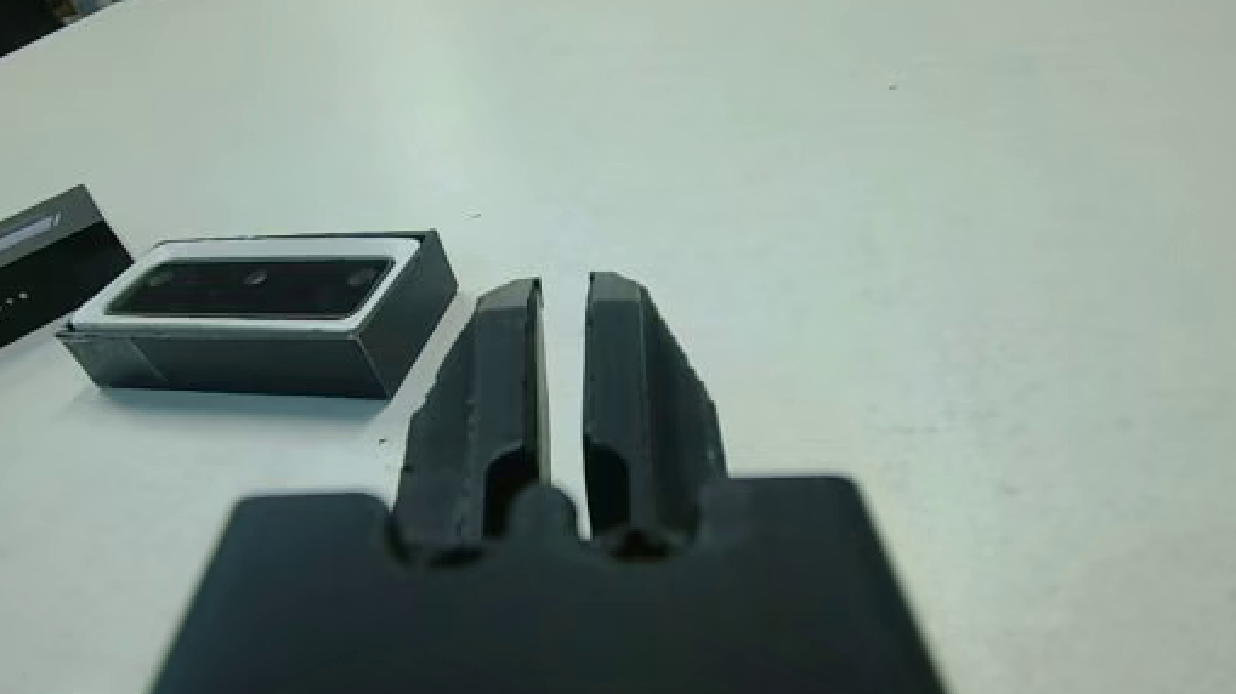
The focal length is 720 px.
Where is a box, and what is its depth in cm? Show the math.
Position in the image: (265, 314)
Edge pixels: (63, 327), (440, 314)
Apparent span = sqrt((440 - 63)**2 + (327 - 314)**2) = 377 px
Actual span ~ 11.0 cm
Distance = focal length * actual span / apparent span = 720 * 11.0 / 377 = 21.0 cm
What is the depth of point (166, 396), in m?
0.21
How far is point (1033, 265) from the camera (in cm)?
17.3
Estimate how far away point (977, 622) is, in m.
0.11
